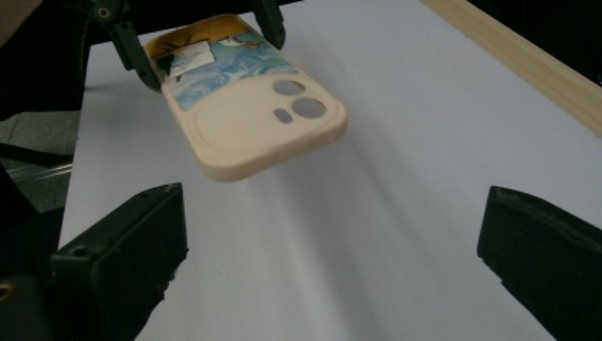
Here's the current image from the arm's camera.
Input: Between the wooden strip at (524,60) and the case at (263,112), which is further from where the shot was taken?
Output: The wooden strip.
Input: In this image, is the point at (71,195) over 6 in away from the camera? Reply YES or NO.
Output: YES.
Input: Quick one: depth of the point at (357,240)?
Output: 9.8 in.
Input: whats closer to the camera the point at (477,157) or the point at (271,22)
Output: The point at (271,22).
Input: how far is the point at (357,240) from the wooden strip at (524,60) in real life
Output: 12.4 in.
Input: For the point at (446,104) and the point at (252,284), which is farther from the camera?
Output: The point at (446,104).
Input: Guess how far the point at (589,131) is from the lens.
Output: 11.6 in.
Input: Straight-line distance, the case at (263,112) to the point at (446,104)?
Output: 10.0 in.
